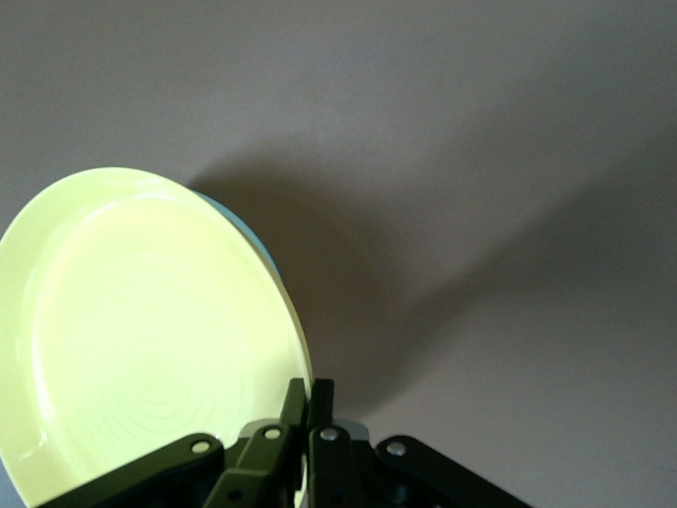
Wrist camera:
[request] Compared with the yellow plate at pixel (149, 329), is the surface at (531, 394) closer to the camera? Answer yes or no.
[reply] No
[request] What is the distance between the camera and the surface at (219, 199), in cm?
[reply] About 26.6 centimeters
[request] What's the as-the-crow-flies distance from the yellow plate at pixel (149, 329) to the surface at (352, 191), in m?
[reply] About 0.135 meters
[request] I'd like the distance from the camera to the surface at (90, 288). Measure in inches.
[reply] About 7.6 inches
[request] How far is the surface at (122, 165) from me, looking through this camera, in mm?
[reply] About 274 millimeters
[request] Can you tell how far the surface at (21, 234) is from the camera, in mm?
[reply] About 176 millimeters
